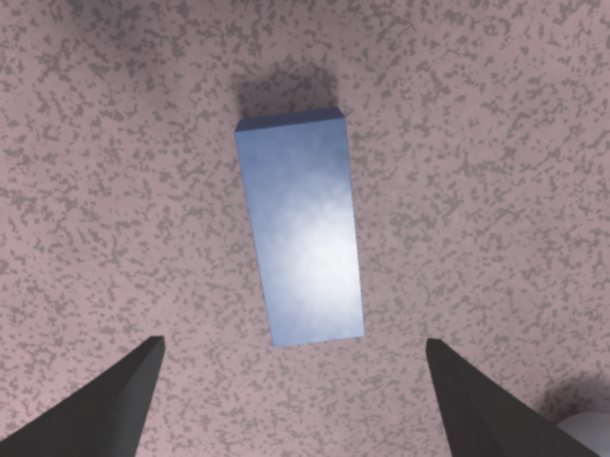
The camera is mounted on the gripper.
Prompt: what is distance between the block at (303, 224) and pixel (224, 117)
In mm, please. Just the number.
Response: 54

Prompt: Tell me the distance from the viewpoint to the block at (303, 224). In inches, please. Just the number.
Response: 7.1

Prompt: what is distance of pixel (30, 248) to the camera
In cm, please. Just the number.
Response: 20.8

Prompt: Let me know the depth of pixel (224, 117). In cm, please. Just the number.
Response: 19.1

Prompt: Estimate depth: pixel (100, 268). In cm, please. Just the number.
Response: 21.4

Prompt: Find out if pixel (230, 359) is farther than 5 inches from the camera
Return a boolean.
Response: true

